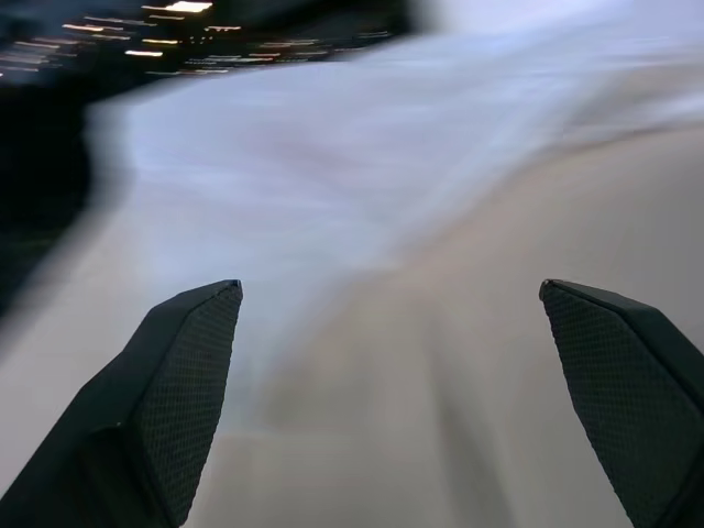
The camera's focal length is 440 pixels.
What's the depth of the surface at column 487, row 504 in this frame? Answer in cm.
13.0 cm
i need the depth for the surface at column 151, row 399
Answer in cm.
6.1 cm
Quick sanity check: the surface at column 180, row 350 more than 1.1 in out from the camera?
yep
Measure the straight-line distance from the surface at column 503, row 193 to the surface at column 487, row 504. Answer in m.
0.184 m
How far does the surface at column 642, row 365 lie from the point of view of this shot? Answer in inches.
2.7 in
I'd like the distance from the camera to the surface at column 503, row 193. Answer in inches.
10.3 in
